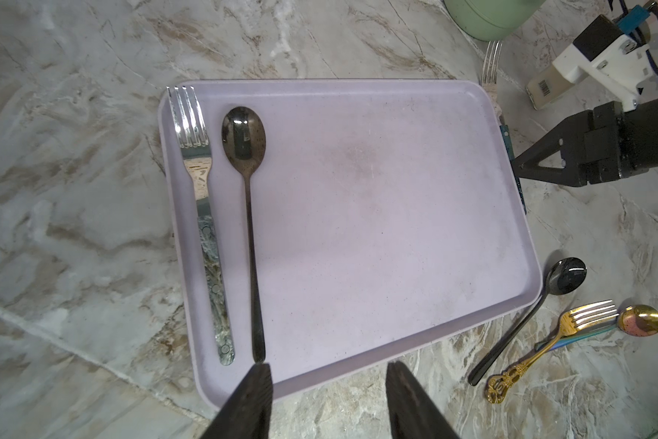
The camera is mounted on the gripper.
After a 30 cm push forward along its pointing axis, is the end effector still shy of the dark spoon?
no

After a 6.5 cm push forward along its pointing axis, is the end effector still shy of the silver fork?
yes

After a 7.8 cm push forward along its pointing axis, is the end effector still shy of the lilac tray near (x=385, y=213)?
yes

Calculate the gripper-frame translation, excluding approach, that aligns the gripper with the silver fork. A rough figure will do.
11 cm to the left and 0 cm up

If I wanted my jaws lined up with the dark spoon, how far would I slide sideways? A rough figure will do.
7 cm to the left

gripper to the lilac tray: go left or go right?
right

